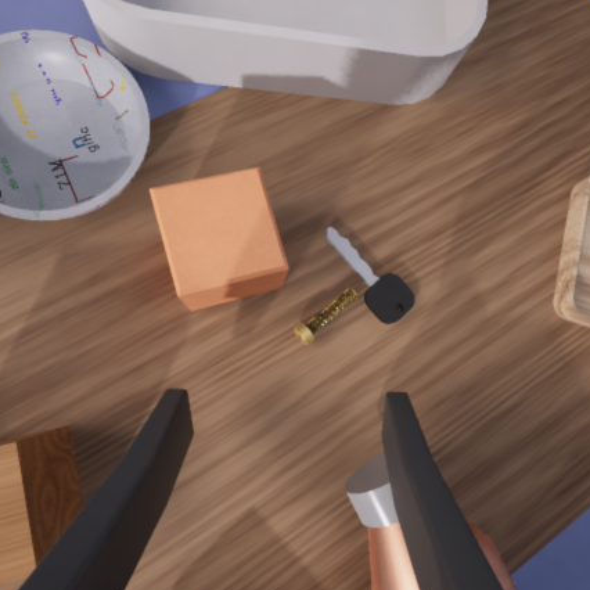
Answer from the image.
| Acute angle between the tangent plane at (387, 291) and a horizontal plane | 0 degrees |
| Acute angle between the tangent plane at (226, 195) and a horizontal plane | 0 degrees |
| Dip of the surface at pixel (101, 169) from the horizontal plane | 0 degrees |
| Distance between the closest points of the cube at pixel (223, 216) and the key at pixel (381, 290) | 2.7cm |
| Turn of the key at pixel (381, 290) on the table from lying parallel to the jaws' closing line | 47 degrees |
